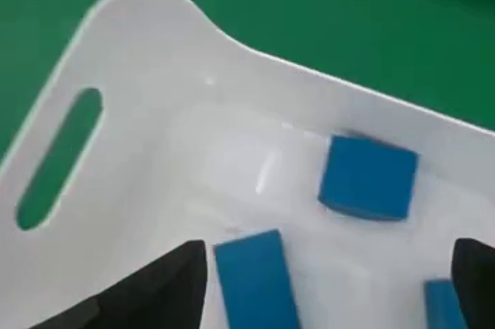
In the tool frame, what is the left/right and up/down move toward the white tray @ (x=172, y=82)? left: 6.2 cm, then up: 2.6 cm
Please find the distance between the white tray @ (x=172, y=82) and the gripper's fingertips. 13.0 cm
